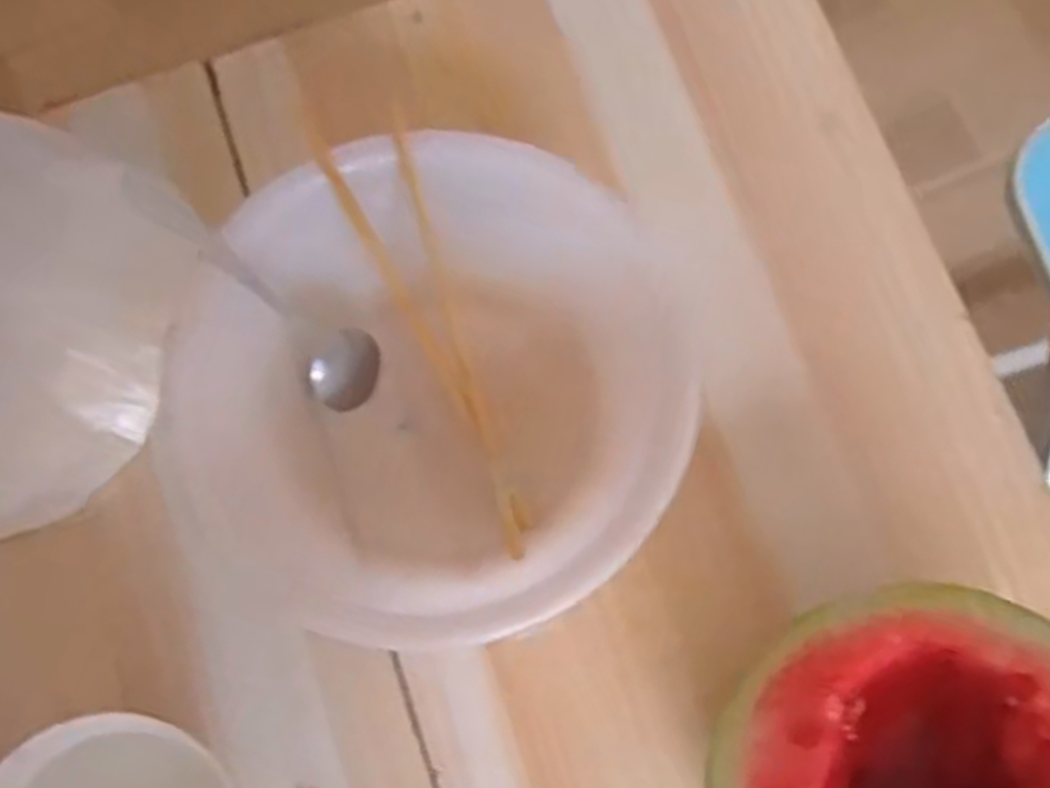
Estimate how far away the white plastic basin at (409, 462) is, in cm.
54.7
